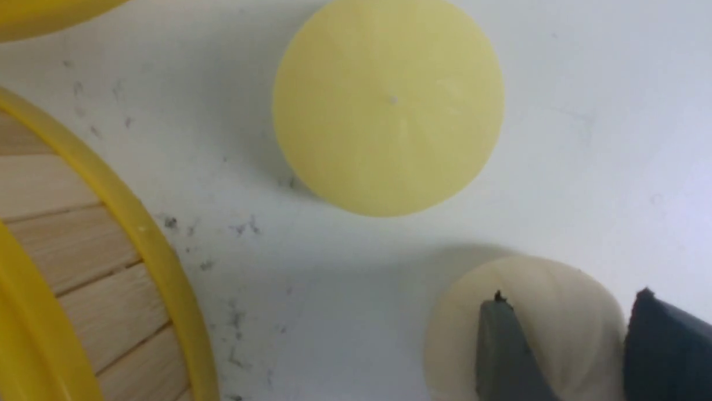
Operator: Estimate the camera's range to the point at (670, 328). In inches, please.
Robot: 3.7 in.
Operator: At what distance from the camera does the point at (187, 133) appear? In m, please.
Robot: 0.152 m.
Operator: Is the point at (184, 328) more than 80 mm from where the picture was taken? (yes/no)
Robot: Yes.
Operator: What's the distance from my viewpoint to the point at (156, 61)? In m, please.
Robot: 0.151 m.
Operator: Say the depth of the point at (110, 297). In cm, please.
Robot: 12.2 cm.
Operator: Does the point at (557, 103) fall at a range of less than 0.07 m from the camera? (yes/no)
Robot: No.
